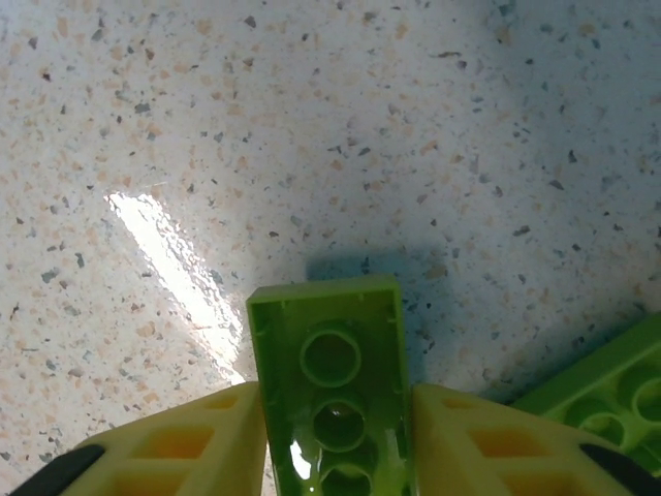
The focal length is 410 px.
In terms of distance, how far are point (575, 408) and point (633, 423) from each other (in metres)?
0.017

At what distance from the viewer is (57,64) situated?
0.334ft

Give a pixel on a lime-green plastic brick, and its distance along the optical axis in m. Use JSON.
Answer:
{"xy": [331, 362], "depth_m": 0.091}

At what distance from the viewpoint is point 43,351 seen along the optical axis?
0.117 metres

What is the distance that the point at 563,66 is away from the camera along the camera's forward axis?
0.320 ft

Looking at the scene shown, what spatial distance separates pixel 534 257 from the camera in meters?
0.106

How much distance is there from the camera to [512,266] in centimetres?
10.7

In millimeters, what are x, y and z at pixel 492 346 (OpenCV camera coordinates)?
(44, 26, 111)

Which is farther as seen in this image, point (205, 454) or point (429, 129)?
point (429, 129)

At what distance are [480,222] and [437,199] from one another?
0.013 meters

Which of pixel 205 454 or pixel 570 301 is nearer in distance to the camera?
pixel 205 454

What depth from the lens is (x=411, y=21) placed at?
0.097 metres

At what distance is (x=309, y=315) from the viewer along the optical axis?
0.091 metres

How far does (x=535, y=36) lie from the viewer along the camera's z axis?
0.317 ft

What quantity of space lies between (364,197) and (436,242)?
0.073 feet

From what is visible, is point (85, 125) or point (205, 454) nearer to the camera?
point (205, 454)

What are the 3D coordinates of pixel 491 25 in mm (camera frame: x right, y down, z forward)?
(38, -55, 96)

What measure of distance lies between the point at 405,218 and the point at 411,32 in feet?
0.149
